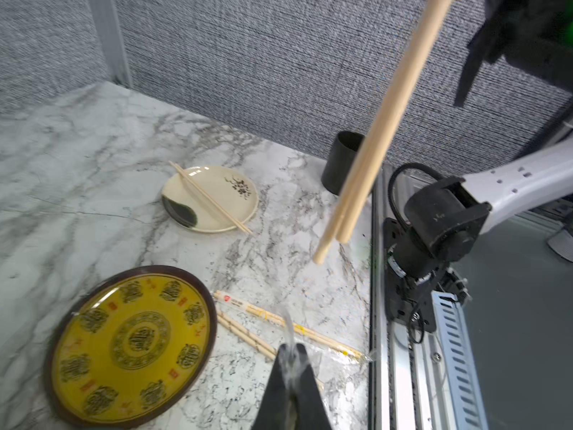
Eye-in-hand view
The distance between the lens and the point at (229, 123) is 66 centimeters.
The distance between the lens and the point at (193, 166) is 42 centimeters.
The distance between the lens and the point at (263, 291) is 31 centimeters.
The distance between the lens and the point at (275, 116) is 61 centimeters.
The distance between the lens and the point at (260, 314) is 29 centimeters.
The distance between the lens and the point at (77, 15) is 52 centimeters.
